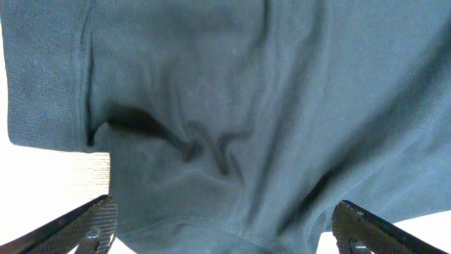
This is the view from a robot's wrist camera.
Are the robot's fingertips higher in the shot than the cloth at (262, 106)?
no
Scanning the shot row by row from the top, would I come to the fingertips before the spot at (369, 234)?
yes
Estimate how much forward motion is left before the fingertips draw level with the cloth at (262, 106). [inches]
4.8 inches
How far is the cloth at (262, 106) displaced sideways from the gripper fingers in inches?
1.3 inches to the right
